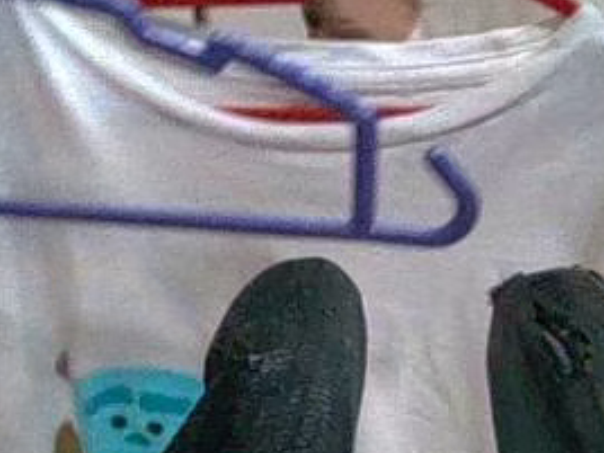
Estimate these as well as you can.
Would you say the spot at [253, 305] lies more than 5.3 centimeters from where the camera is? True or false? True.
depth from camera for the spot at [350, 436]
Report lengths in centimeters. 7.4 centimeters.
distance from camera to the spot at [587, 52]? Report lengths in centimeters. 30.8 centimeters.
